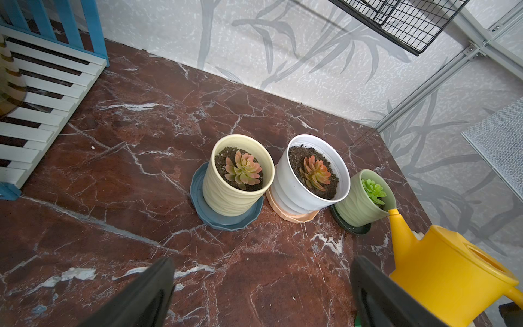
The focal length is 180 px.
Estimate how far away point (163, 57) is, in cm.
49.1
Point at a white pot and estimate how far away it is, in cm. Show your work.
Position in the image: (293, 198)
Opposite edges: (292, 214), (330, 146)
Size in pixels = √((330 − 292)² + (214 − 146)²) = 78 px
Real size ≈ 14.7 cm
Distance = focal length × real size / size in pixels = 180 × 14.7 / 78 = 33.9 cm
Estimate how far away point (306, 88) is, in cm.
65.8
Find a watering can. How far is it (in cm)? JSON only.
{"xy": [445, 271], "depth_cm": 25.4}
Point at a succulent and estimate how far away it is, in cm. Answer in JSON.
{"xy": [316, 175], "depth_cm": 33.0}
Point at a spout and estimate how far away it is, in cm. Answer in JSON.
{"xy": [404, 239], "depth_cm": 32.0}
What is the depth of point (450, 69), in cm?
65.0
